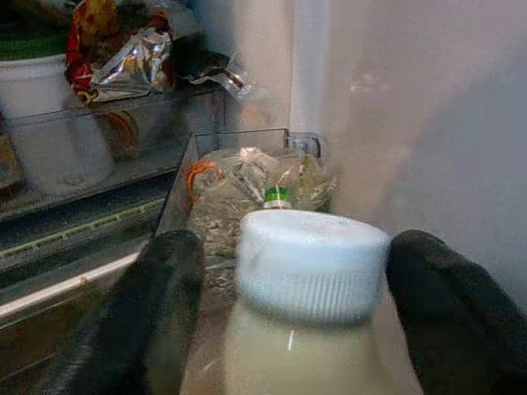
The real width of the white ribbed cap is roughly 34 mm.
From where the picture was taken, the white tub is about 405 mm away.
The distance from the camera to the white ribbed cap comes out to 82 mm.
